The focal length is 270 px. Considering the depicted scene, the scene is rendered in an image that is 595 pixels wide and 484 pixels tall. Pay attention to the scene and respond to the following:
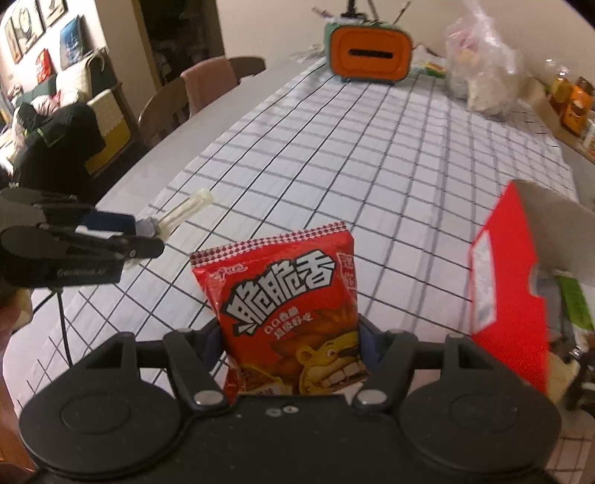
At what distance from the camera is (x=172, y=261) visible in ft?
0.954

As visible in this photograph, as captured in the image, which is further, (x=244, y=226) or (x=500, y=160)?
(x=500, y=160)

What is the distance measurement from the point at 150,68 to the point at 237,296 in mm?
2322

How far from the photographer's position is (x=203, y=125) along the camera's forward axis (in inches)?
18.23

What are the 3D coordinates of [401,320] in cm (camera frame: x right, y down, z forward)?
(10.1, 6.2, 23.6)

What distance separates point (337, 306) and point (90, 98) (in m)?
2.077

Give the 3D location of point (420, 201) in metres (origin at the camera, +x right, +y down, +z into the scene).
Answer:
(0.162, -0.064, 0.318)

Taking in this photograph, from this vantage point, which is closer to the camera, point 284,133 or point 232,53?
point 284,133

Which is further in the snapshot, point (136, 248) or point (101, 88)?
point (101, 88)

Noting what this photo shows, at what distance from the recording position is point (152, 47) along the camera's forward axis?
2.373 meters

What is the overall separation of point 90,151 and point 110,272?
1.754 metres

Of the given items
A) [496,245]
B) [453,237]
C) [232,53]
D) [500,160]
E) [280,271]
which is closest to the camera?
[280,271]

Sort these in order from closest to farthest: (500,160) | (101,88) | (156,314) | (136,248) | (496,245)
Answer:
(136,248), (496,245), (156,314), (500,160), (101,88)

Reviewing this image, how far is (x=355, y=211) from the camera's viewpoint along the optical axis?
0.314 meters

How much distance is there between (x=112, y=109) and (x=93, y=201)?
631 millimetres

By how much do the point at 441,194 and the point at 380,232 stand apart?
11.9cm

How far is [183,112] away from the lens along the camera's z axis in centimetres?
65.9

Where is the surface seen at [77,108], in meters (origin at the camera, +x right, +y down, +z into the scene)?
(-1.254, -0.848, 1.090)

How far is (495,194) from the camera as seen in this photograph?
32.1cm

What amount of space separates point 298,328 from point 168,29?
3.679 m

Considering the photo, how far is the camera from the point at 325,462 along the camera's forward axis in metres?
0.039

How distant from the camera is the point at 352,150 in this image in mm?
384

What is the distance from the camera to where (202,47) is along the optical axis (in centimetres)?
235.0
